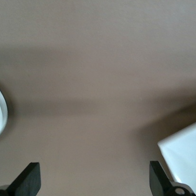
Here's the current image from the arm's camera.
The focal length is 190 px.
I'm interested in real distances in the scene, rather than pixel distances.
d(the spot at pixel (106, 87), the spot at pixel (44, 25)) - 15 centimeters
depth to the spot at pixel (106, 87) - 36 centimeters
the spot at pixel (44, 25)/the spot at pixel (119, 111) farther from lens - The spot at pixel (119, 111)
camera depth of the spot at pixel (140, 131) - 40 centimeters
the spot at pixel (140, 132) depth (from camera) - 40 centimeters
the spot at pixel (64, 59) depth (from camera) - 33 centimeters
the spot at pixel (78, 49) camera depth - 33 centimeters
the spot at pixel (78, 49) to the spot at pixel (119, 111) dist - 15 centimeters
